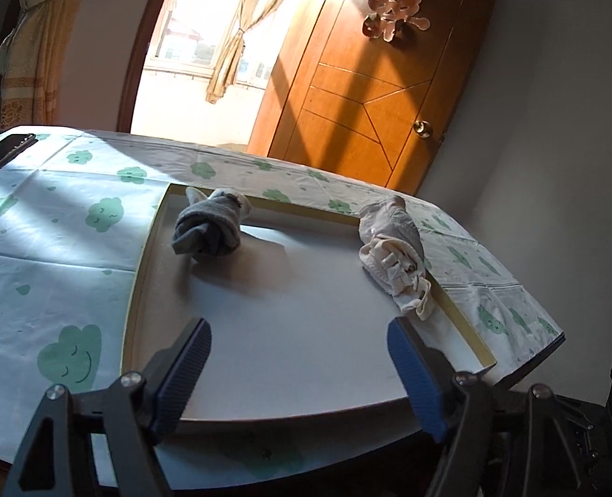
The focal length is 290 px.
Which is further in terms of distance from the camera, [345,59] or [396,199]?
[345,59]

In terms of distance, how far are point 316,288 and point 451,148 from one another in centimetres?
86.1

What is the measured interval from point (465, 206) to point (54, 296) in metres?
1.054

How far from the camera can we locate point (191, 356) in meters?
0.087

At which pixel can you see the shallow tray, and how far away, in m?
[456, 320], 0.259 m

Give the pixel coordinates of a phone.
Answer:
(2, 152)

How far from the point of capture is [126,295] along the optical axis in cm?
16.7

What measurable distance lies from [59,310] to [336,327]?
203 millimetres

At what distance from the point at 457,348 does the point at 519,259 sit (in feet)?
2.515

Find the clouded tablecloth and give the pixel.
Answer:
(25,254)

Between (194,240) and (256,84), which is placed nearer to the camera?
(194,240)

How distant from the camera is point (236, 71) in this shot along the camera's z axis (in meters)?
2.149

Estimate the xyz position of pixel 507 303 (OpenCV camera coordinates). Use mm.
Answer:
(342, 94, 392)

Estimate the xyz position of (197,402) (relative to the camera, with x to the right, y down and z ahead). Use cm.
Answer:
(-5.7, 8.3, 13.0)

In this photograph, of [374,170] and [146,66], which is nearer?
[374,170]

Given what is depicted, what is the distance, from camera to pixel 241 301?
0.208m

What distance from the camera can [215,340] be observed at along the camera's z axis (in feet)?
0.556

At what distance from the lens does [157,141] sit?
0.430m

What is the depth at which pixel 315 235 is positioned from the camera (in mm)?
334

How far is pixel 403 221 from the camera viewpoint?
0.983 ft
